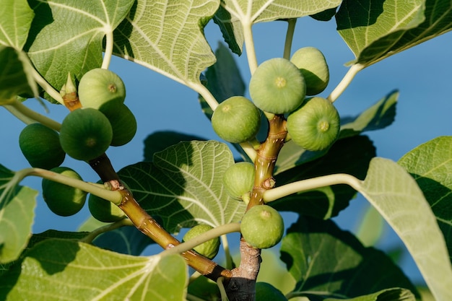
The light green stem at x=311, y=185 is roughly 0.3 in across.
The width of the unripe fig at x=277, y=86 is 1.5 in.
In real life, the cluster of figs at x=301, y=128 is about 5.3 in long.
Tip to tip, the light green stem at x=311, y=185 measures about 2.6 in.
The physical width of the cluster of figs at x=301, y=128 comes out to 3.2 in.
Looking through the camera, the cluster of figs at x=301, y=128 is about 23.7 in away.
